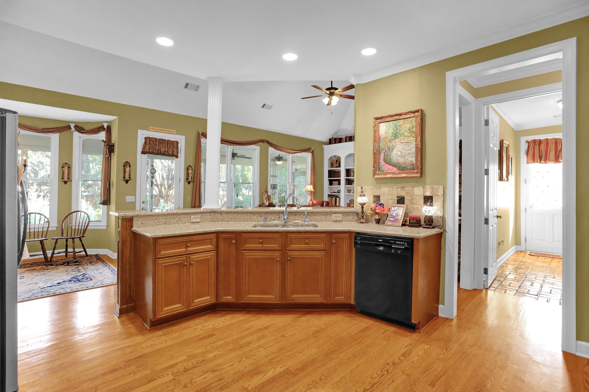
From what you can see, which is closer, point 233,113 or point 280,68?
point 280,68

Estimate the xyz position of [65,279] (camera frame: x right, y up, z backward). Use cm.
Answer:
(-340, -124, -444)

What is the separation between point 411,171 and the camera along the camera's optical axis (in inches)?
137

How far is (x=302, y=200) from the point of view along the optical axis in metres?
8.80

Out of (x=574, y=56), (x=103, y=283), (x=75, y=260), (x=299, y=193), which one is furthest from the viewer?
(x=299, y=193)

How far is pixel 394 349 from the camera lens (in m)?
2.55

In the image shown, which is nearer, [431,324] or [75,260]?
[431,324]

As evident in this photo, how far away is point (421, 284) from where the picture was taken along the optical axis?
9.50 feet

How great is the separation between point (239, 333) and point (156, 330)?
2.63 ft

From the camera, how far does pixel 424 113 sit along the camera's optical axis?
342cm

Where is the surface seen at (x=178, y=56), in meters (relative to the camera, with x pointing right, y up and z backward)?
(-1.34, 1.62, -3.47)

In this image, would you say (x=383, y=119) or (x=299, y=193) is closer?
(x=383, y=119)

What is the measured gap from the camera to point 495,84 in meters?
3.83

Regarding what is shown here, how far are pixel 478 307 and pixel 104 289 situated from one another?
15.6 feet

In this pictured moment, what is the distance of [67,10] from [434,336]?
4392 mm

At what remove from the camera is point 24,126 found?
548cm

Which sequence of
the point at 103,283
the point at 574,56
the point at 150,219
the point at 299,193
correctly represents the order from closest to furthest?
the point at 574,56, the point at 150,219, the point at 103,283, the point at 299,193

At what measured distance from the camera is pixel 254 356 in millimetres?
2410

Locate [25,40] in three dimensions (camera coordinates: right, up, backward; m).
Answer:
(-3.69, 2.14, -4.11)

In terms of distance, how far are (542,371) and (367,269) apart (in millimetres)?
1524

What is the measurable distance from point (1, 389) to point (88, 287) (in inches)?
102

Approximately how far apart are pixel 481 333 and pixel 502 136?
4121mm

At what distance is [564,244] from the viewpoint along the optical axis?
258 centimetres
